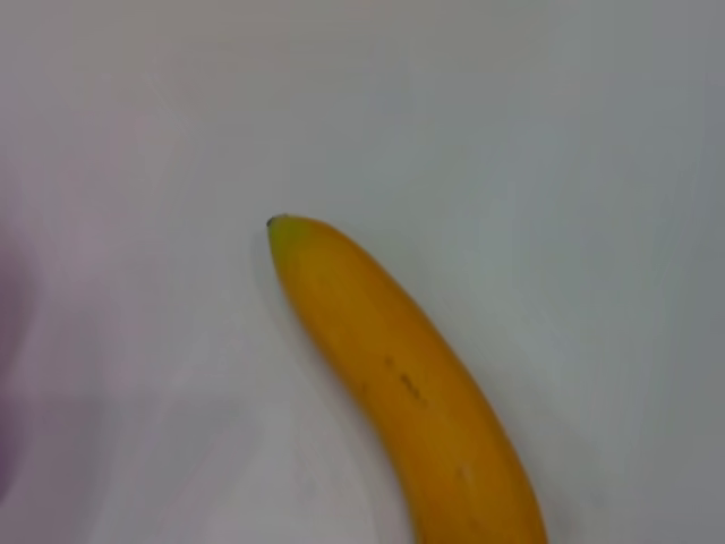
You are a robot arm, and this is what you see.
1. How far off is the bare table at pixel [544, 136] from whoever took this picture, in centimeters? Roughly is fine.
approx. 30 centimeters
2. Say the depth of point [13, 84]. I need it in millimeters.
approx. 309 millimeters
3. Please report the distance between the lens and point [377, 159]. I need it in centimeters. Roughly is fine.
approx. 30 centimeters
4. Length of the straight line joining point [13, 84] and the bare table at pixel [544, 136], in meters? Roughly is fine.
approx. 0.24 meters
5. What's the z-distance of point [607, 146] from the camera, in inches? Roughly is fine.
approx. 12 inches
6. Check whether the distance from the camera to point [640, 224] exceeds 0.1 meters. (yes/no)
yes
